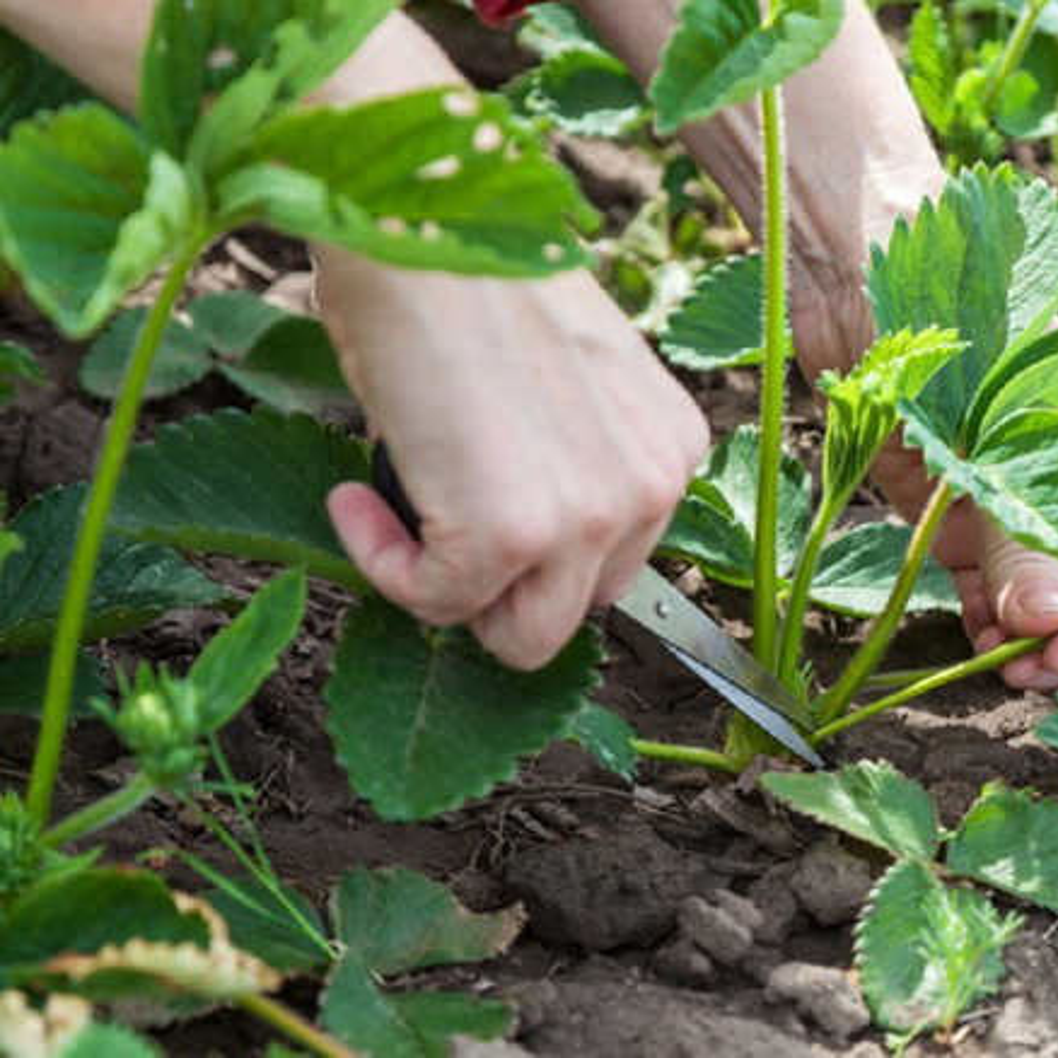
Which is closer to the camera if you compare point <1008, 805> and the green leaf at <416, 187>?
green leaf at <416, 187>
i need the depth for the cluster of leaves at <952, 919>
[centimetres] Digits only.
70.1
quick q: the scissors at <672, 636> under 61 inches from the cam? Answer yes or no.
yes
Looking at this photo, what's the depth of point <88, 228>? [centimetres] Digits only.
62.0
